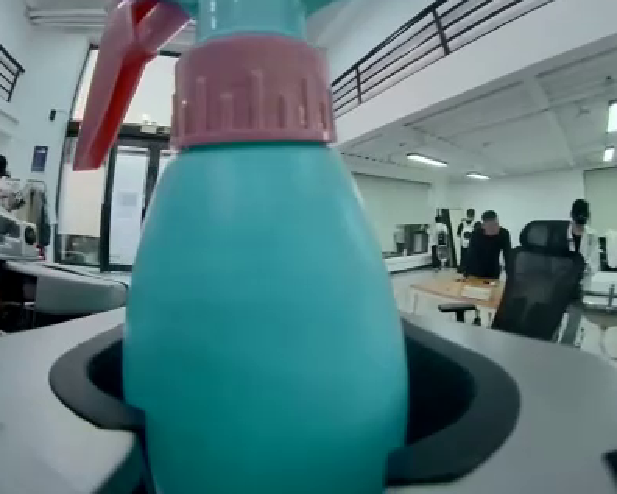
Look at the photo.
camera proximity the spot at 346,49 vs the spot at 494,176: spot at 346,49
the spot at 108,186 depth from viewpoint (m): 2.91
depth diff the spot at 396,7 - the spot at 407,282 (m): -3.13
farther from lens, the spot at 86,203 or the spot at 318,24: spot at 318,24
